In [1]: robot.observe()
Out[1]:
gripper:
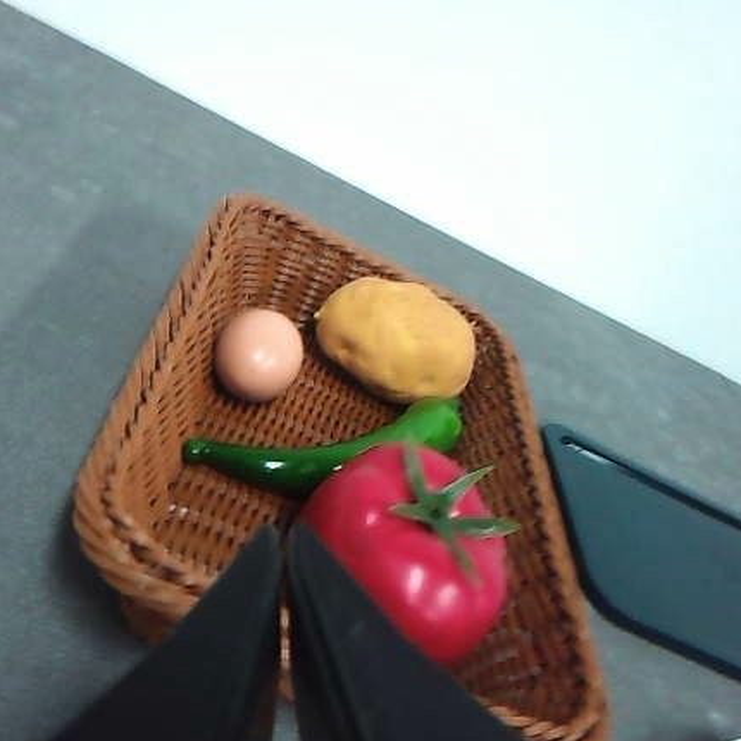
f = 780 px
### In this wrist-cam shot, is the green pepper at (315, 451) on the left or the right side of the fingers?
Going by the photo, right.

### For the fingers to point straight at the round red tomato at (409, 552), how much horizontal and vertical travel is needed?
0.041 m to the right and 0.085 m down in the gripper frame.

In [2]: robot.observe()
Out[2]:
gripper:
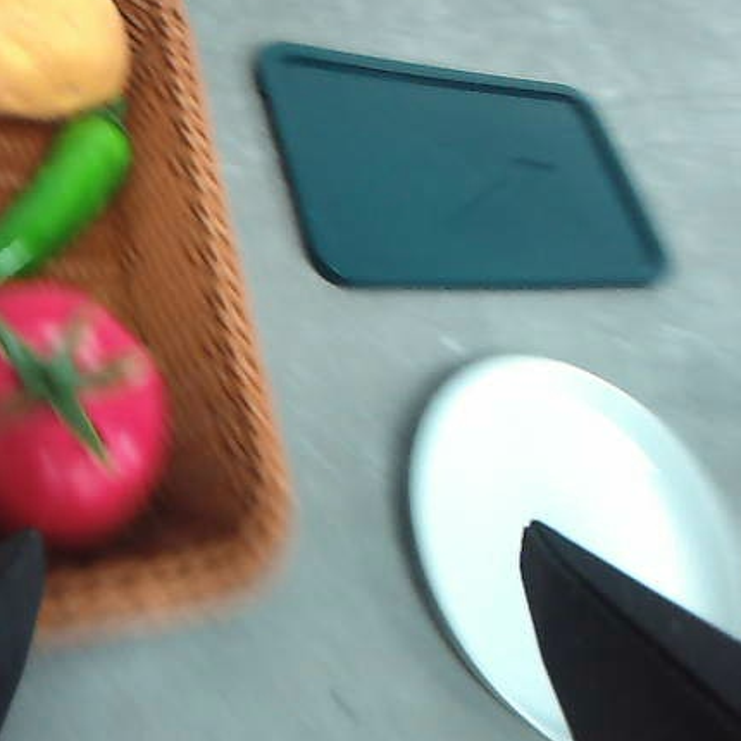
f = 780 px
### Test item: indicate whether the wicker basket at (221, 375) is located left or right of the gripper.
left

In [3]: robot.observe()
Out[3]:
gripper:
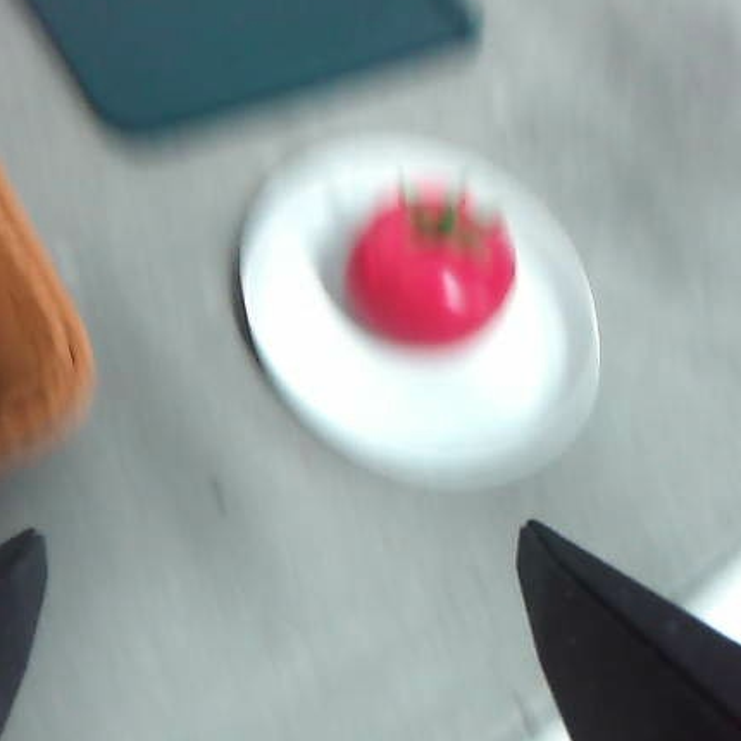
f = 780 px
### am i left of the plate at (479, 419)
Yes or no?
yes

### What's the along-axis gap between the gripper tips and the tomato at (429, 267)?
0.242 m or so.

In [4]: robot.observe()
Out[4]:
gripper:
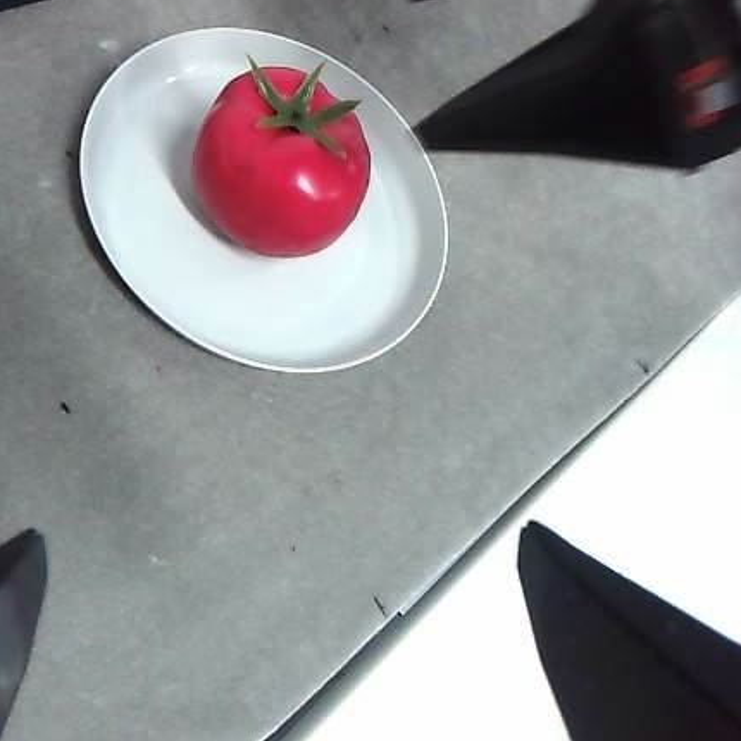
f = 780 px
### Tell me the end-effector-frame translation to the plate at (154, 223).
Roughly 0.062 m to the left, 0.003 m up and 0.260 m forward.

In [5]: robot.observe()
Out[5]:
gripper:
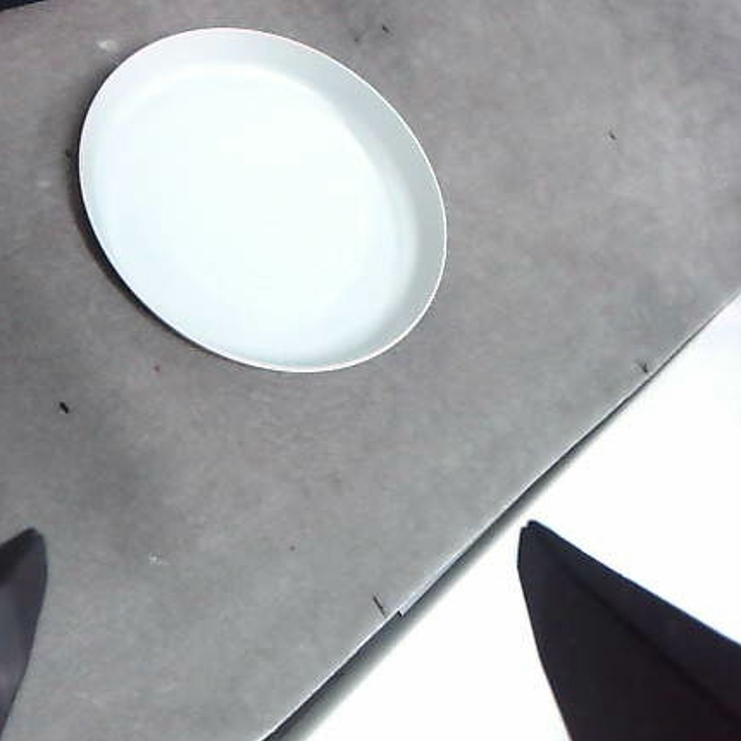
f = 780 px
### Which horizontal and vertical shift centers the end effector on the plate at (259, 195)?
Roughly 0.014 m to the left and 0.011 m up.

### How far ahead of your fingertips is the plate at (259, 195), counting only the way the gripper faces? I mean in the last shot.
0.291 m from the fingertips.

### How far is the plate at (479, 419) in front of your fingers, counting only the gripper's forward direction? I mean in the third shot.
0.244 m forward.

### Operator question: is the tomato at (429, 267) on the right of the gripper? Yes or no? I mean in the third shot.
yes

